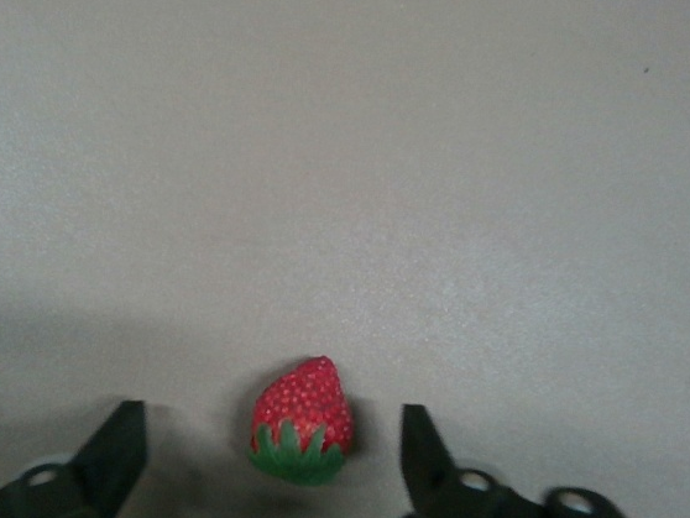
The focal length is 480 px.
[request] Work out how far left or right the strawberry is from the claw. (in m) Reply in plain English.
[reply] 0.010 metres right, approximately.
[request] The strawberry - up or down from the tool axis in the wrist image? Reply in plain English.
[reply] Up, as the camera sees it.
